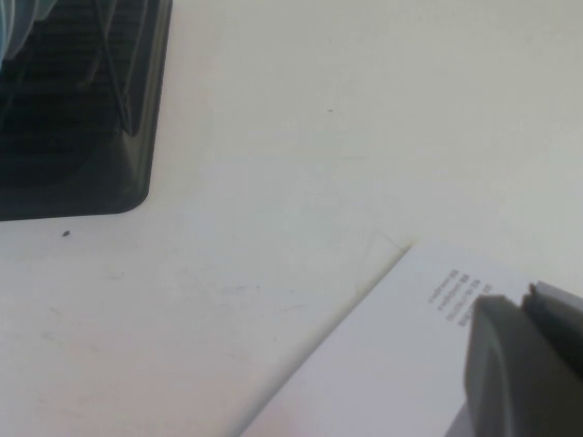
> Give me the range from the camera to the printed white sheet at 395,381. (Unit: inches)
About 10.0in
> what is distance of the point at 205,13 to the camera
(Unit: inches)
About 20.7in
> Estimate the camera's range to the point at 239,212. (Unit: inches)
About 13.5in
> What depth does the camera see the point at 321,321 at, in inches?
About 11.1in
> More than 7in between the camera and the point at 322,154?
Yes
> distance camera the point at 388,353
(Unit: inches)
About 10.4in
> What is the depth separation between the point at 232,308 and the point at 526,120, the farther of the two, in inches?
About 4.7in
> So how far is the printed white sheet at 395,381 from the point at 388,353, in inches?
About 0.6in
